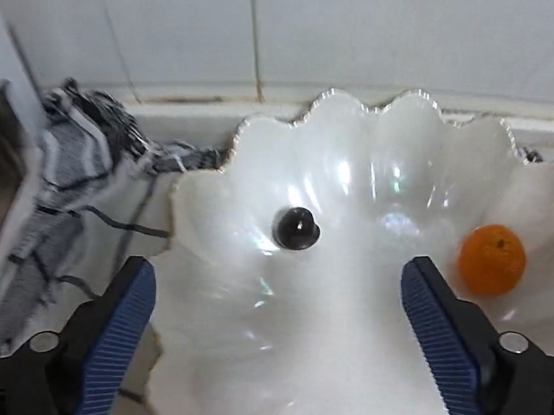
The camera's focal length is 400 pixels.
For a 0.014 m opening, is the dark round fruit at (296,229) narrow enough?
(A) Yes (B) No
B
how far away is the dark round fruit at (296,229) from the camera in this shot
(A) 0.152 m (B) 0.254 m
B
